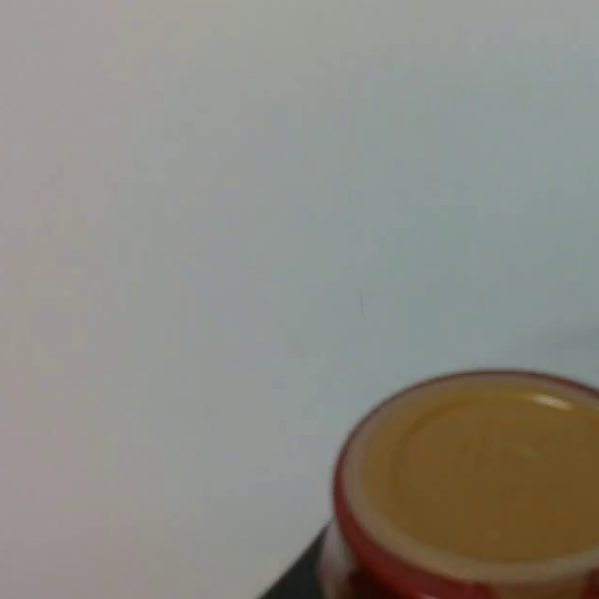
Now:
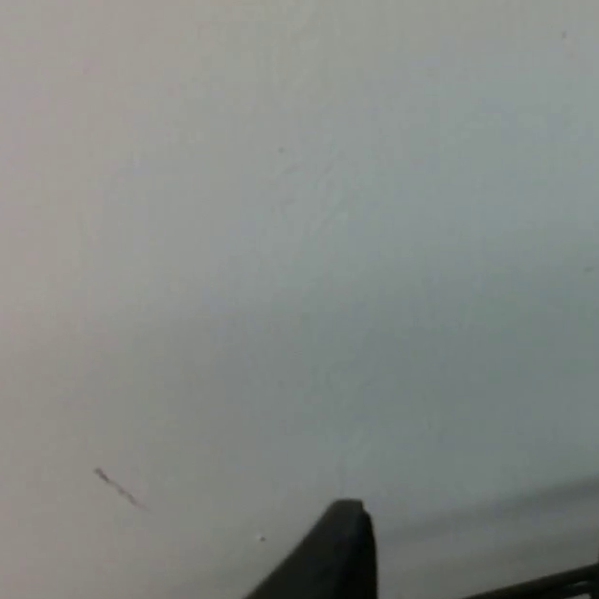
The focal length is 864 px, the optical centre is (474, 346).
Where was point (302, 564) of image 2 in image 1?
on the gripper
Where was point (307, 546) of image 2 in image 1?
on the gripper
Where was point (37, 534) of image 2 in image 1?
out of view
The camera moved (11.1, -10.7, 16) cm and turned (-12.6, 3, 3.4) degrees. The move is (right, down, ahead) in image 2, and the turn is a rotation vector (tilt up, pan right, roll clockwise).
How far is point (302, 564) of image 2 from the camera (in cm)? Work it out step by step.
Same point in image 1: it moves with the camera, so can't triangulate
Depth by eye: about 9.4 cm
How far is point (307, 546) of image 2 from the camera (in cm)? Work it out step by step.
Same point in image 1: it moves with the camera, so can't triangulate
Depth by eye: about 9.8 cm
